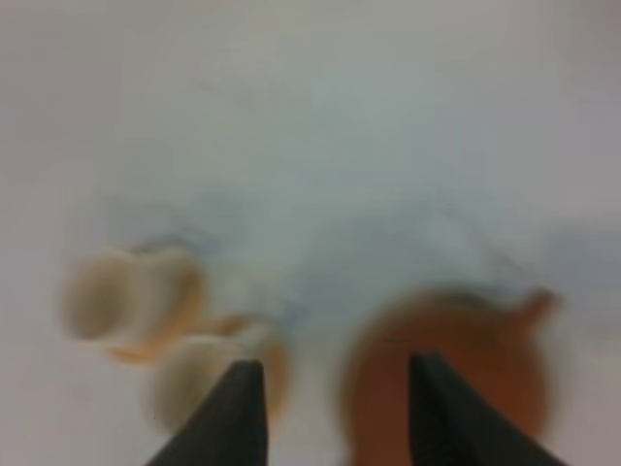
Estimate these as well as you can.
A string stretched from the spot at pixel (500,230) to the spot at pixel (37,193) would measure 305 mm.
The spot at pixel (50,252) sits 393 mm from the camera.
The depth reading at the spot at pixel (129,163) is 398 mm.
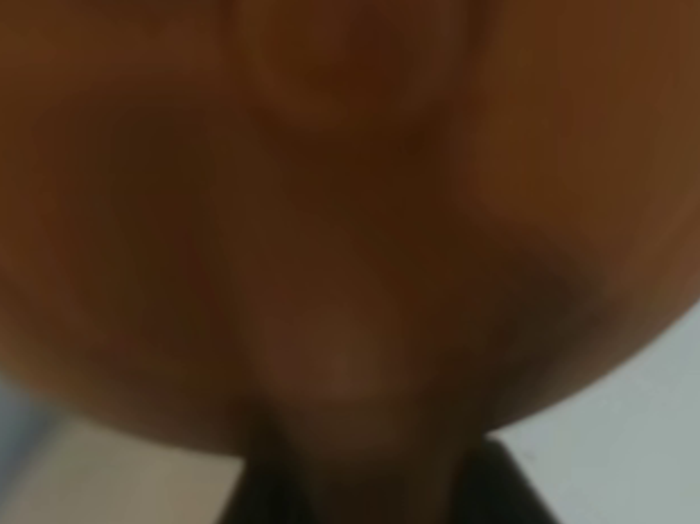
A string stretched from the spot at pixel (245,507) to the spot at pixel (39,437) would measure 145 mm.
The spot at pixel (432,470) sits 111 mm from the camera.
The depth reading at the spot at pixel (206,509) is 274 mm.
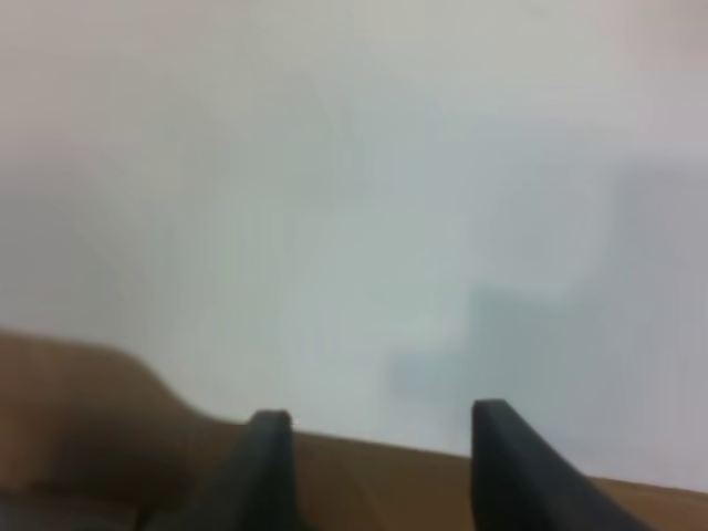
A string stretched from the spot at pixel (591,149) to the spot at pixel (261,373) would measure 195 mm.
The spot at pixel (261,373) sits 327 mm from the camera.
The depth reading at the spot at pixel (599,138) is 334 mm.
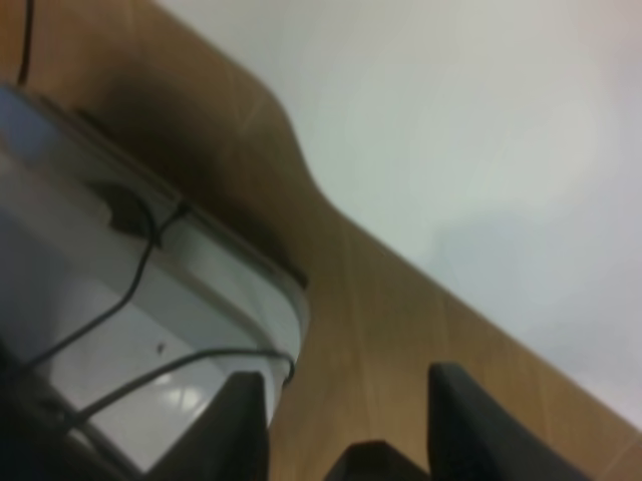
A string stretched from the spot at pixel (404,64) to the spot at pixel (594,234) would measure 114 mm.
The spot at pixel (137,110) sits 1075 mm from the camera.
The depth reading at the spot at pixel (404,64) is 271 mm.
